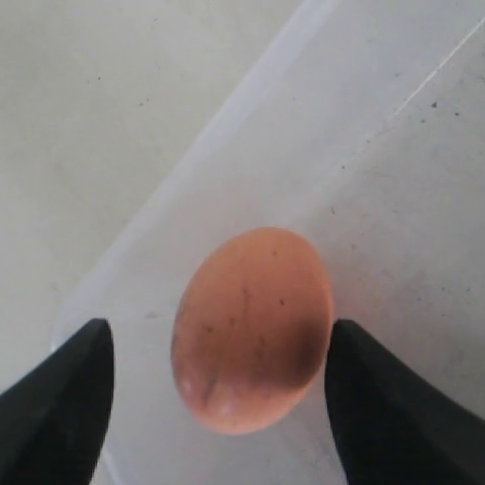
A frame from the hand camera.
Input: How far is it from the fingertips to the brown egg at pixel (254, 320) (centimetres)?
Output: 1.1
